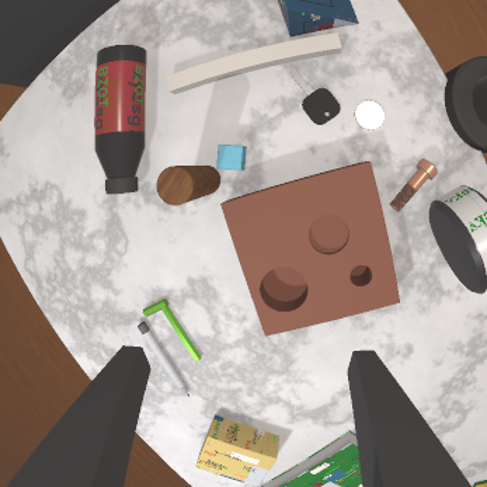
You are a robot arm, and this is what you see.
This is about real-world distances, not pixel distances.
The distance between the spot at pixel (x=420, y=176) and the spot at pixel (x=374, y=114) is 6.5 centimeters.
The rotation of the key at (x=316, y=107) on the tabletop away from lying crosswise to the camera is 52°.
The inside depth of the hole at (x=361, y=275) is 2.7 centimeters.
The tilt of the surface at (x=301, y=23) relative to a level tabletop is 90°.
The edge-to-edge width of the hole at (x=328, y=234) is 3.2 centimeters.
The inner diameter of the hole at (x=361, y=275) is 1.9 centimeters.
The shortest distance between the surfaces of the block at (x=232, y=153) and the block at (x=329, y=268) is 2.0 centimeters.
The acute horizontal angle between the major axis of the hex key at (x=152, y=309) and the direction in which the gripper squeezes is 62°.
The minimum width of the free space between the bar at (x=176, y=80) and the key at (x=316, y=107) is 0.5 centimeters.
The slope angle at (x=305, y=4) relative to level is 41°.
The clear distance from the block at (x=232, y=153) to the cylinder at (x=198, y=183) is 0.4 centimeters.
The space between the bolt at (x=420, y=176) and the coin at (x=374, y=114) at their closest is 4.5 centimeters.
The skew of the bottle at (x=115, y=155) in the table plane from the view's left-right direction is 89°.
